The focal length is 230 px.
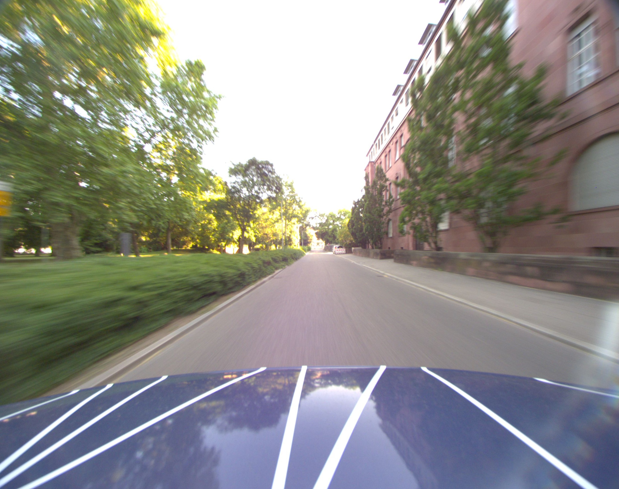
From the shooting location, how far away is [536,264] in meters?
7.12

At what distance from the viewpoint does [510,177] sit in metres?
7.96

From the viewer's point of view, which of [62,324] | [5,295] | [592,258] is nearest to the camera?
[62,324]

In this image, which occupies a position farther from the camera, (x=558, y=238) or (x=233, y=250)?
(x=233, y=250)

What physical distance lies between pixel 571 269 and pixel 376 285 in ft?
19.0

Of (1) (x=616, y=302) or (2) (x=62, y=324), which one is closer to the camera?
(2) (x=62, y=324)

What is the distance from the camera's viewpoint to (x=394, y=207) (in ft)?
94.8

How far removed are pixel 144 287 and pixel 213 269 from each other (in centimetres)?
324

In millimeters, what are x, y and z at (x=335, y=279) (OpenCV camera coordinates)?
(1343, 1837, 12197)

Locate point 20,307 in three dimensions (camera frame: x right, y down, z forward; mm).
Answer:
(-3814, 832, 2964)

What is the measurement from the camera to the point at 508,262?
811 cm

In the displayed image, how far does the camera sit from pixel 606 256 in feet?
27.0

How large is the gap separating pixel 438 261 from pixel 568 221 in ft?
16.7

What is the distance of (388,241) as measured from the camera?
1216 inches

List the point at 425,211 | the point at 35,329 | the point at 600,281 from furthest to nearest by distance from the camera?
the point at 425,211
the point at 600,281
the point at 35,329

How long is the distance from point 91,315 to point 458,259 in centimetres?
1267

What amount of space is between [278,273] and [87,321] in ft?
40.5

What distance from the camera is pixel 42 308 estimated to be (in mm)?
2924

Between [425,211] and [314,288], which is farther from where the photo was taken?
[425,211]

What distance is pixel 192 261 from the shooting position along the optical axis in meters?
9.00

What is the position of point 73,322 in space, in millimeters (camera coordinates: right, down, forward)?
(-2994, 989, 2863)

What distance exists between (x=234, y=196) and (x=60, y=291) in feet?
45.2

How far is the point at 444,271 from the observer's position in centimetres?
1202
